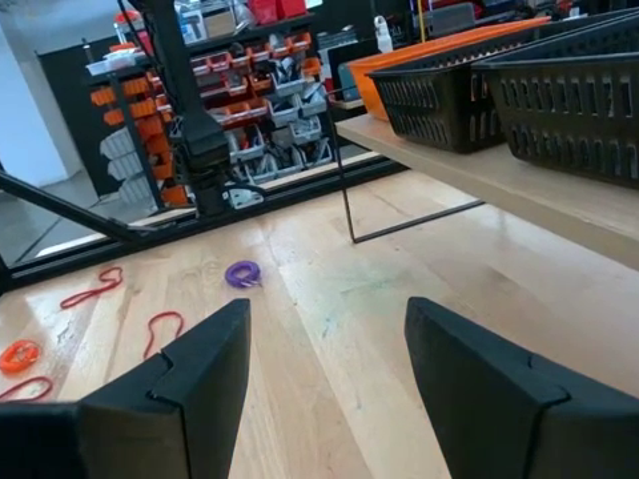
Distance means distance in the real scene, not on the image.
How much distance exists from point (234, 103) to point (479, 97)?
7.089 ft

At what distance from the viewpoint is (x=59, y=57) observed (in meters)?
3.884

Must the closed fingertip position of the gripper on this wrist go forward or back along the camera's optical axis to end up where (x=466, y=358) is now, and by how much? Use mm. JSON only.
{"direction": "back", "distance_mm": 31}

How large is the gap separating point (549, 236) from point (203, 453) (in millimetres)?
464

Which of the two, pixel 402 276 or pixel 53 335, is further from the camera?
pixel 53 335

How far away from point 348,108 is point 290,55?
15.50 inches

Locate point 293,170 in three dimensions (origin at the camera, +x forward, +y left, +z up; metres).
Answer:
(2.334, 0.145, 0.370)

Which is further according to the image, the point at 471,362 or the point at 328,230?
the point at 328,230

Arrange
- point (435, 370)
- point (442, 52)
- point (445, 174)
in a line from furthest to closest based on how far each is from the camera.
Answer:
point (442, 52) → point (445, 174) → point (435, 370)

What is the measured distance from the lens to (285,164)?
2389 mm

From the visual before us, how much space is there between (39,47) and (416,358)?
5.553 m

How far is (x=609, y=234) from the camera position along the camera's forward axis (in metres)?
0.162

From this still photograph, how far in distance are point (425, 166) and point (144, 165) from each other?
255.5cm

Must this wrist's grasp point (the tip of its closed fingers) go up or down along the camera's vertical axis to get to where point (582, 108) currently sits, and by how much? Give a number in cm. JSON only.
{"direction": "up", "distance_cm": 7.1}

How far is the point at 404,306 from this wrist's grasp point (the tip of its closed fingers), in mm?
299

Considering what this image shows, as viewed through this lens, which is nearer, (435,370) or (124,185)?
(435,370)

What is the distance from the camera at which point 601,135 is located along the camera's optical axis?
6.97 inches

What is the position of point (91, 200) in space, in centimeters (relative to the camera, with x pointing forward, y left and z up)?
(443.2, 244.9, 42.2)

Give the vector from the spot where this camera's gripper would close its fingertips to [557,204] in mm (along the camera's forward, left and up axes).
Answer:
(78, -97, 34)

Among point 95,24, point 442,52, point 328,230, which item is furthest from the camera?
point 95,24

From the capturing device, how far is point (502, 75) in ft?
0.688

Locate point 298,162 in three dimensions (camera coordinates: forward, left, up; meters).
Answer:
(2.369, 0.118, 0.419)

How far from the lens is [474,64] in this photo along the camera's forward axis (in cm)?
22.3

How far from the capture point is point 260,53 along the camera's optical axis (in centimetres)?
212.6

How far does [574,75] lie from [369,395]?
22.7 cm

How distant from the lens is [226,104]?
7.356 feet

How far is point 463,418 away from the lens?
80mm
